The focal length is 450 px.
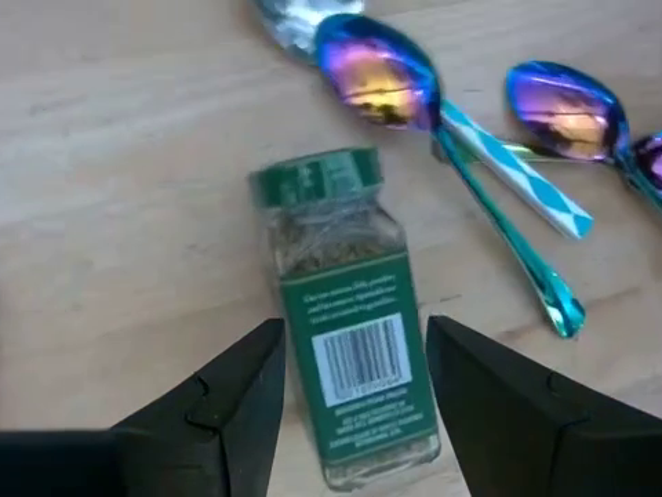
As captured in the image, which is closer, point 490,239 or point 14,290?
point 14,290

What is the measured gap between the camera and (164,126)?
15.8 centimetres

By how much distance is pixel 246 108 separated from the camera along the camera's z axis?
16.5 cm

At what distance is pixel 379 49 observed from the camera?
160 mm

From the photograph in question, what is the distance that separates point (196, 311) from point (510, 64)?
16.4cm

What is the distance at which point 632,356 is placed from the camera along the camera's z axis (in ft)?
0.73

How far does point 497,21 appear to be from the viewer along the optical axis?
0.19m

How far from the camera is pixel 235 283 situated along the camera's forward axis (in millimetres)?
170

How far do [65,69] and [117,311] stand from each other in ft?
0.28

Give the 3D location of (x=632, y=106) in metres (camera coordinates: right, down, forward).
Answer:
(0.137, -0.065, 0.209)

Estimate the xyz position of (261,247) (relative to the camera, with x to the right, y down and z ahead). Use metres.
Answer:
(-0.027, 0.000, 0.171)

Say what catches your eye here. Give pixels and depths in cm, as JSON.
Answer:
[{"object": "green-capped herb jar", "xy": [348, 318], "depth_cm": 13.7}]

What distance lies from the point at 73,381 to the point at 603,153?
228 millimetres

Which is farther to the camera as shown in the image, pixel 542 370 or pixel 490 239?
pixel 490 239

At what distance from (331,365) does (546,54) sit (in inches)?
6.36

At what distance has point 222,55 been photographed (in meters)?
0.16

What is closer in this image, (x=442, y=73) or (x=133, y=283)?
(x=133, y=283)

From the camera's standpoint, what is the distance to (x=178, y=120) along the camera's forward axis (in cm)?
15.9
